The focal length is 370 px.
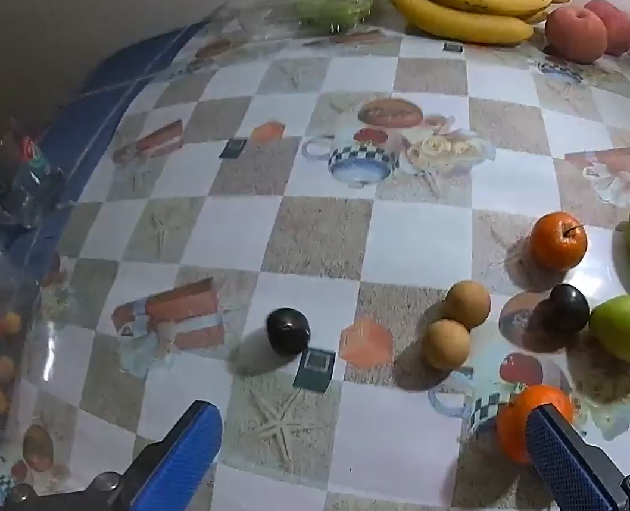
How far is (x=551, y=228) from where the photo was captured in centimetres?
17.7

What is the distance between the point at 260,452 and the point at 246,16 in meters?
0.459

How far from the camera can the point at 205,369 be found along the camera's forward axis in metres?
0.211

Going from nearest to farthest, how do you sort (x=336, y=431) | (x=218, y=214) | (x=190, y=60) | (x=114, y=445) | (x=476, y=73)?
(x=336, y=431) < (x=114, y=445) < (x=218, y=214) < (x=476, y=73) < (x=190, y=60)

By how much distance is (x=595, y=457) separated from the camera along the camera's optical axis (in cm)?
5.9

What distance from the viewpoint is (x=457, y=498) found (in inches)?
5.70

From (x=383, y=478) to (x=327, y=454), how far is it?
32 mm

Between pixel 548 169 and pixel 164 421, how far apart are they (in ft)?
1.045

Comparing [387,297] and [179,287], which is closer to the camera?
[387,297]

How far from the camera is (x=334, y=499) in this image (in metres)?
0.159

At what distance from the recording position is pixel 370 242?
228 mm

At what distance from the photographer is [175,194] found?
0.960ft

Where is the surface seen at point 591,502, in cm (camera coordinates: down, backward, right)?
(5.4, -5.0, 6.0)

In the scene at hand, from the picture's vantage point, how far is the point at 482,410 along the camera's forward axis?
0.164m

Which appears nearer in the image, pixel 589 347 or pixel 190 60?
pixel 589 347

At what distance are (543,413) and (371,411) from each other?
0.106 meters

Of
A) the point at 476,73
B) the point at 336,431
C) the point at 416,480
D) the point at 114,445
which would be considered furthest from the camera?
the point at 476,73

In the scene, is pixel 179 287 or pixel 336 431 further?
pixel 179 287

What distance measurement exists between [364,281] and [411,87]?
0.192 m

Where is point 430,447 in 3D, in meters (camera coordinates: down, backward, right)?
(0.098, -0.161, 0.057)

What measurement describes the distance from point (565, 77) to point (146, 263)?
420 millimetres

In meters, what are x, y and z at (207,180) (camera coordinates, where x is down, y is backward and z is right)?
(-0.063, -0.290, -0.090)

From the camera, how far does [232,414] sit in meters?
0.194
